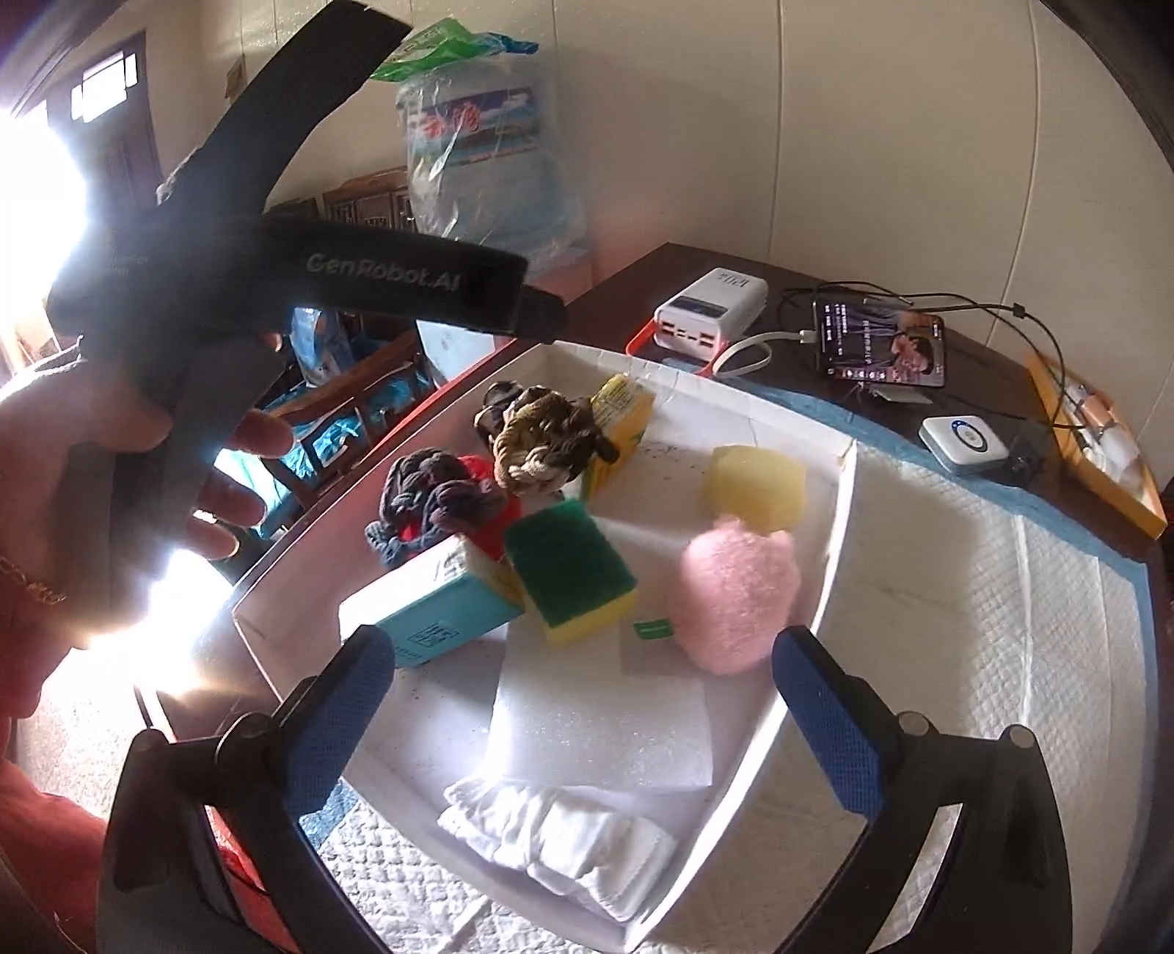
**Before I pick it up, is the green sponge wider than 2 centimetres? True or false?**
true

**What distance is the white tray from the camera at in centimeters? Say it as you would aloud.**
twenty centimetres

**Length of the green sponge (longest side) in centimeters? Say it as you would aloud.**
six centimetres

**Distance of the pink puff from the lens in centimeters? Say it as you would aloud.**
eighteen centimetres

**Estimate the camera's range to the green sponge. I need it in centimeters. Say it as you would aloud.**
nineteen centimetres

